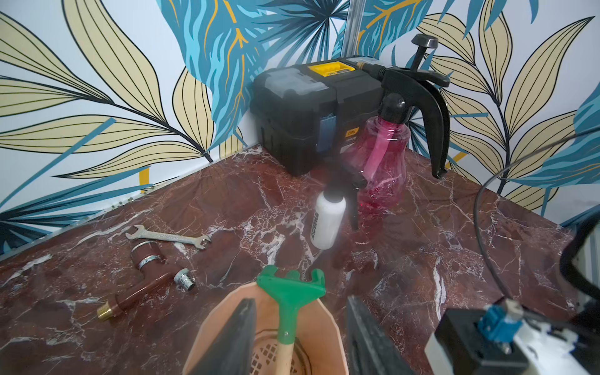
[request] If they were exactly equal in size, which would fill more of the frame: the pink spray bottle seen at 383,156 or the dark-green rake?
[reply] the dark-green rake
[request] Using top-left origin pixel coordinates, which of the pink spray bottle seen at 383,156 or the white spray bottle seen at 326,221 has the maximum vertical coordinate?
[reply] the white spray bottle
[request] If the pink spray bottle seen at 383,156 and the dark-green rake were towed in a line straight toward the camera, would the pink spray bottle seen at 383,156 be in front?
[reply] no
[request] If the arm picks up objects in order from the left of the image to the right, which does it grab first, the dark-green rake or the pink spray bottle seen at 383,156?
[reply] the dark-green rake
